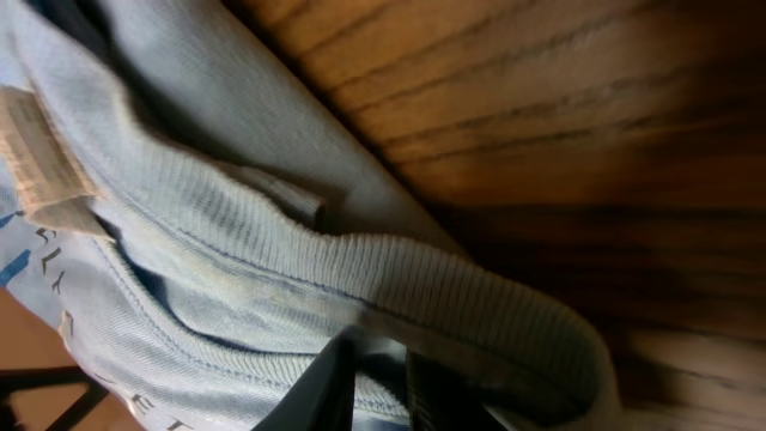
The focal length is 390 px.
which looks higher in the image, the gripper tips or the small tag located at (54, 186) The small tag located at (54, 186).
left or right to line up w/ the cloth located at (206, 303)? Left.
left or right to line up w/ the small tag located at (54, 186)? Left.
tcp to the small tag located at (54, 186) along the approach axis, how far 3.9 centimetres.
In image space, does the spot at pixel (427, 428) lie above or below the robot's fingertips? Below.
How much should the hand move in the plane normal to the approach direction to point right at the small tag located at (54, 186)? Left by 10.0 centimetres; up by 3.0 centimetres.
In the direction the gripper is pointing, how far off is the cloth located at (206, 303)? 2.0 centimetres.
